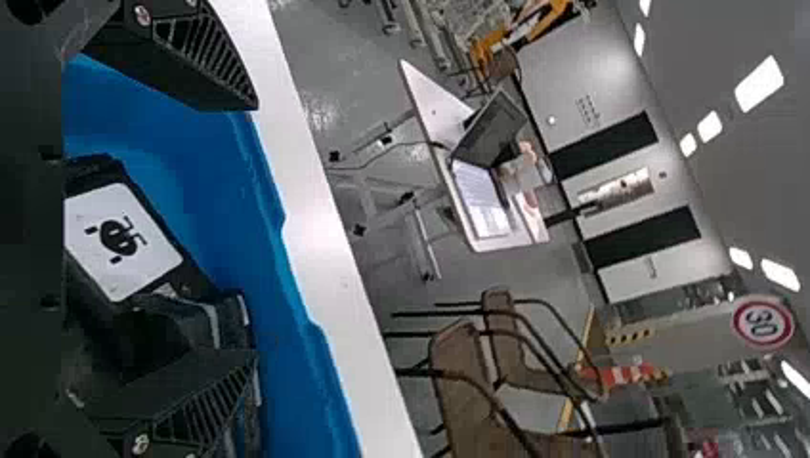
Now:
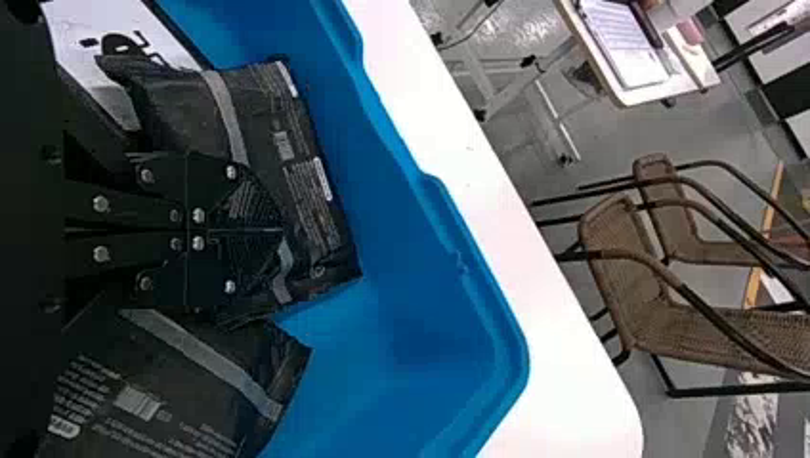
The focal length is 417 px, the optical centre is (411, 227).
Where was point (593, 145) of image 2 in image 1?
[452, 269]
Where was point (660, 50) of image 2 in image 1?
[507, 209]
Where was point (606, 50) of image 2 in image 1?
[466, 205]
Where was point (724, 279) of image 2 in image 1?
[544, 404]
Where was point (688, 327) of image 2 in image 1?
[508, 449]
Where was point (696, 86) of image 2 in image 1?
[531, 241]
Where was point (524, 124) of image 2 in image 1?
[397, 241]
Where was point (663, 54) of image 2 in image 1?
[509, 212]
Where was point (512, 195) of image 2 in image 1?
[374, 329]
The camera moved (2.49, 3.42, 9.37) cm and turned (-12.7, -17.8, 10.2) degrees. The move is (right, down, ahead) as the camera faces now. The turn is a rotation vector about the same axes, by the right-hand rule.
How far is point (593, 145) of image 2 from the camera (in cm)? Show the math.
In image 1: (452, 269)
Lens distortion: small
With the camera's turn undone = (452, 269) rotated by (12.7, 17.8, -10.2) degrees = (591, 154)
Disparity in y = 154 - 145 = 9 px, too small to triangulate
Depth by eye ≈ 243.9 cm
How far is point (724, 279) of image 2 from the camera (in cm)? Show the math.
In image 1: (544, 404)
Lens distortion: small
With the camera's turn undone = (544, 404) rotated by (12.7, 17.8, -10.2) degrees = (719, 283)
Disparity in x = 719 - 724 = -5 px, too small to triangulate
Depth by eye ≈ 300.9 cm
